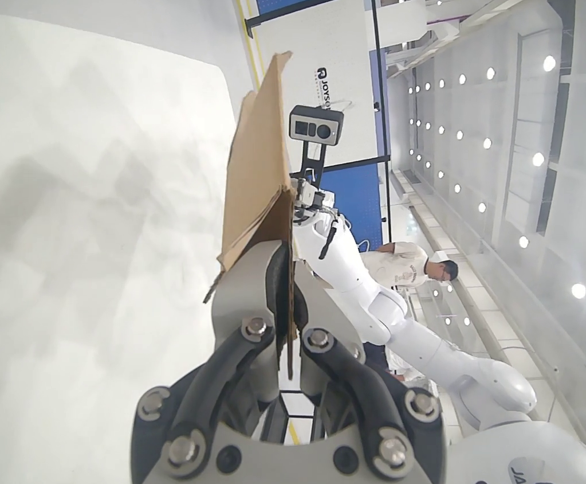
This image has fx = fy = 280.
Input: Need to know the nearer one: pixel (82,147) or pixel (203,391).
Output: Closer: pixel (203,391)
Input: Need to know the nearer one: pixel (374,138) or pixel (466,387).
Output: Closer: pixel (466,387)
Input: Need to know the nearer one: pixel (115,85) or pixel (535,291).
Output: Closer: pixel (115,85)
